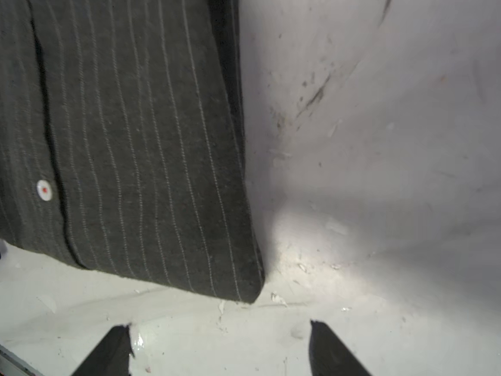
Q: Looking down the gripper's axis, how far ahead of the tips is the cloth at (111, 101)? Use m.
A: 0.067 meters.
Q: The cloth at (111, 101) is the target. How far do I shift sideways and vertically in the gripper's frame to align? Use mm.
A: Left 45 millimeters; up 56 millimeters.
